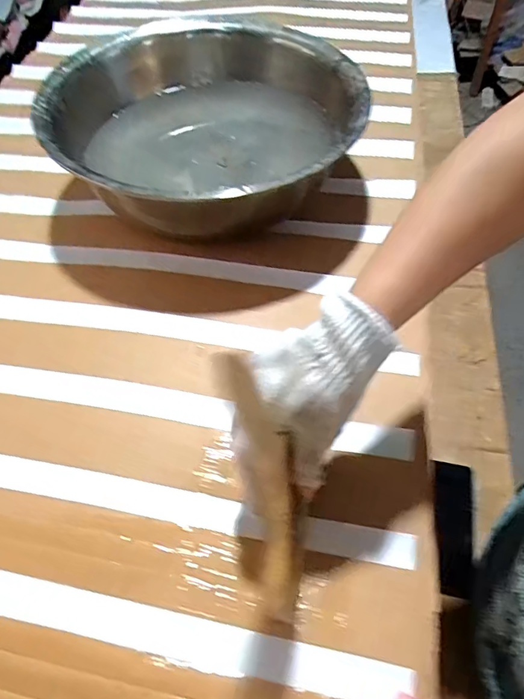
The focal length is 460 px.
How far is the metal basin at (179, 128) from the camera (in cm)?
56.9
